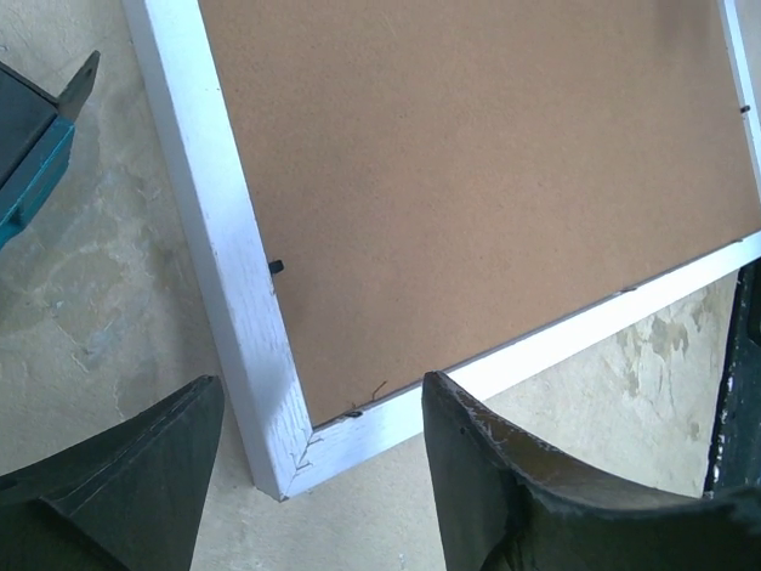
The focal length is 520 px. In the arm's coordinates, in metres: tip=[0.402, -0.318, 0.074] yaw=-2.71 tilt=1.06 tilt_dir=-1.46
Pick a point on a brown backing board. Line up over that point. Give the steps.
Brown backing board: at (494, 152)
Spot straight below the gripper: (277, 382)
Gap right in the picture: about 0.116 m
Gap up in the picture: about 0.112 m
Picture right, in the arm's axes = (cos(yaw), sin(yaw)) = (cos(-2.71), sin(-2.71)) = (-0.908, -0.418)
Picture up, in the arm's axes = (-sin(yaw), cos(yaw)) = (0.418, -0.908)
Move = gap right * picture right + gap up * picture up = 0.116 * (-0.908, -0.418) + 0.112 * (0.418, -0.908) = (-0.059, -0.150) m
New position = tip + move = (0.402, -0.318) + (-0.059, -0.150) = (0.343, -0.468) m
Length of the move = sqrt((-0.059)^2 + (-0.150)^2) = 0.161 m
Already lined up (within 0.02 m)? 0.161 >= 0.02, so no
